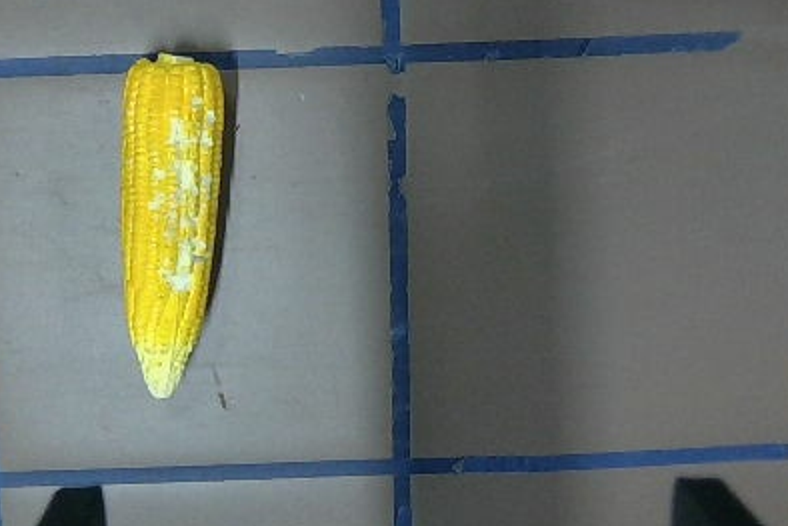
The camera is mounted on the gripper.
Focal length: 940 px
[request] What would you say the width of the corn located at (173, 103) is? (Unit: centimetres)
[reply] It's about 4.6 centimetres across.
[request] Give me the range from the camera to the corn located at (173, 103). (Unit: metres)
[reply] About 0.458 metres from the camera.
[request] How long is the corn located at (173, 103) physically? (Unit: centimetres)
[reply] Looks like 17.9 centimetres.
